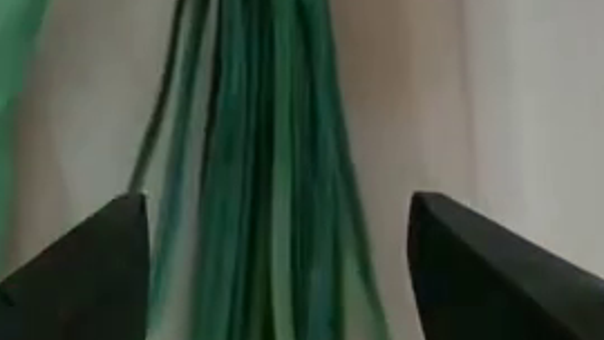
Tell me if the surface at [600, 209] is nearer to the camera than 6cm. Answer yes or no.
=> no
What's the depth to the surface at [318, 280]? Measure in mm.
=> ~144mm
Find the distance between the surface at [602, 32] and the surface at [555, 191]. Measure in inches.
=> ~1.3in
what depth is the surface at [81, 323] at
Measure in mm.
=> ~67mm
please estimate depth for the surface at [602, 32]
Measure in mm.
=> ~138mm
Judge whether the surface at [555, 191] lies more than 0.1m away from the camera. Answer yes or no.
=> yes
